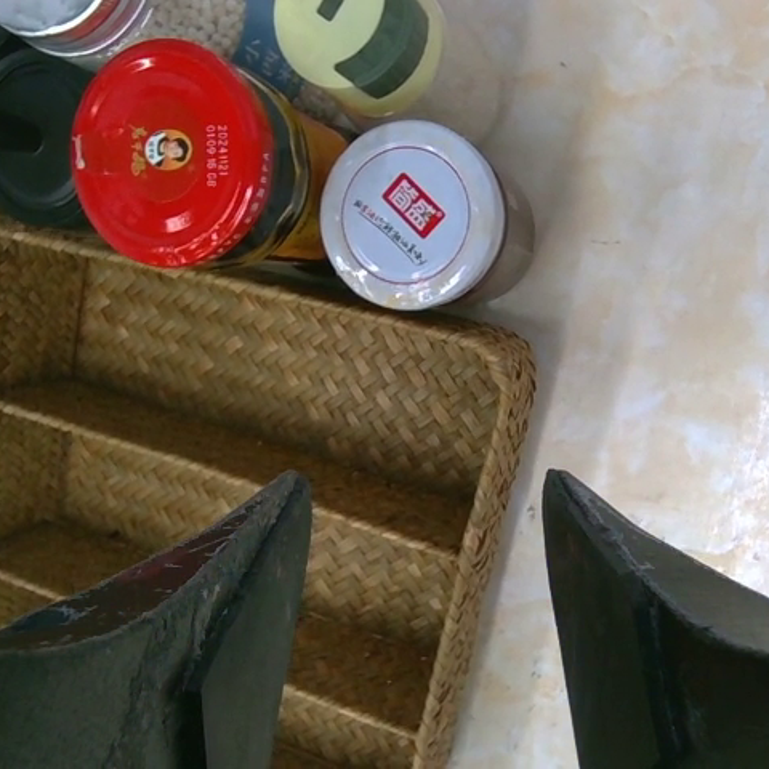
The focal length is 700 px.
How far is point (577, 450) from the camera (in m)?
0.320
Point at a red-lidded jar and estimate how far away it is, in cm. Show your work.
Position in the image: (201, 161)
Edges: (73, 135), (322, 184)
Size in the image = √((322 − 73)² + (184 − 135)²) = 254 px
Actual size ≈ 7.6 cm
Depth = focal length × actual size / size in the image = 700 × 7.6 / 254 = 20.9 cm
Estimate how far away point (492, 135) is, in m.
0.311
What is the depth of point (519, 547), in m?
0.334
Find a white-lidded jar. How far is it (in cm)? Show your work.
Position in the image: (426, 220)
Edges: (413, 121), (438, 305)
Size in the image = √((438 − 413)² + (305 − 121)²) = 186 px
Actual size ≈ 6.0 cm
Depth = focal length × actual size / size in the image = 700 × 6.0 / 186 = 22.6 cm
